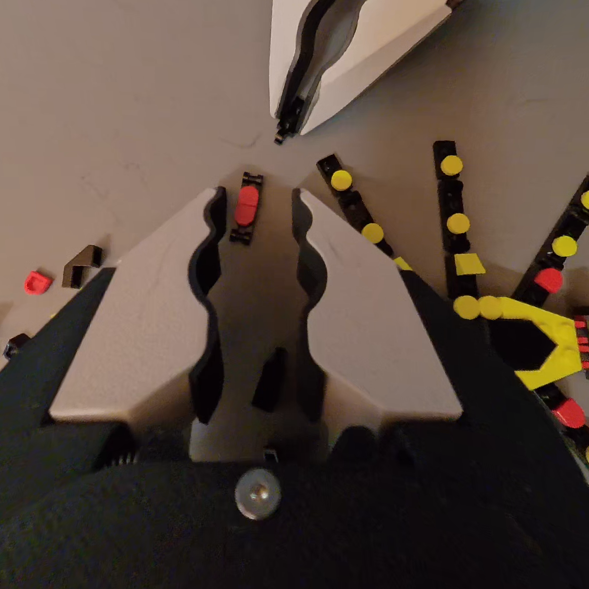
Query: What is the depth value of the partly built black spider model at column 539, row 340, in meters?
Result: 0.136 m.
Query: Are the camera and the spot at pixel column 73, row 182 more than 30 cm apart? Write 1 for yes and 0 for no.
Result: 0
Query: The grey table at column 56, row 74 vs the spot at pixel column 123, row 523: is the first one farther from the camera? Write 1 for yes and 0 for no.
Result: 1
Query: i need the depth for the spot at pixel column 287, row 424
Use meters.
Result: 0.147 m.
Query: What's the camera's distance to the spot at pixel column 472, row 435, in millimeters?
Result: 68 mm.
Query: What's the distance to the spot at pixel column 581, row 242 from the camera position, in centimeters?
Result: 16.4 cm.
